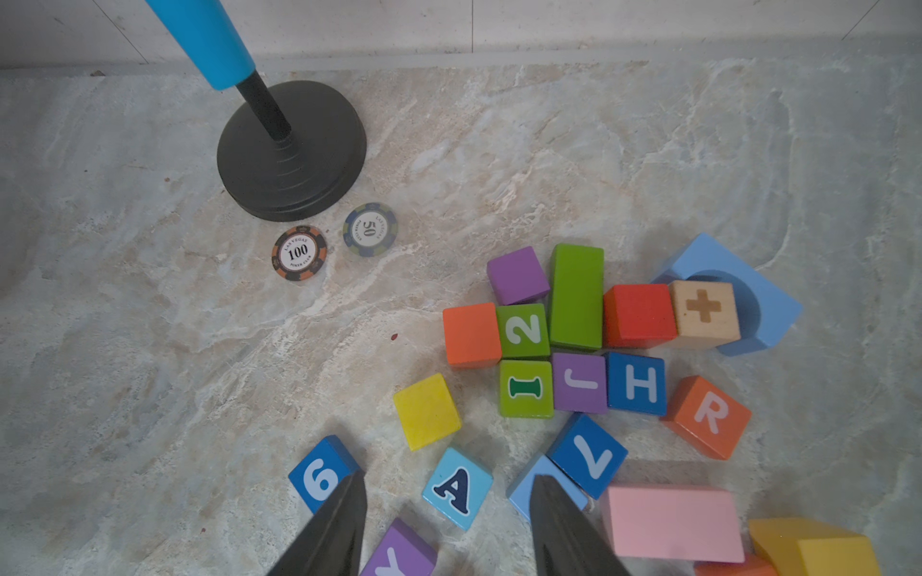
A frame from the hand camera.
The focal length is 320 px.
- How far laterally do the gripper fingers have to travel to be aligned with the plain pink block? Answer in metres. Number only. Count left as positive.
= -0.116
- What's the left/right, up/down, in/out move that gets the jaws onto the yellow cube at x=805, y=546? Answer in metres. Number only. Use signs: + is left and down and forward.
= -0.160, 0.066, 0.023
- How far above or below the gripper's pointing line does the plain pink block sit in the in-hand camera? Answer in metres. Number only. Positive means down.
= 0.076
- What is the depth gap between the gripper fingertips and the plain pink block, along the approach direction only? Answer in metres. Number only.
= 0.038
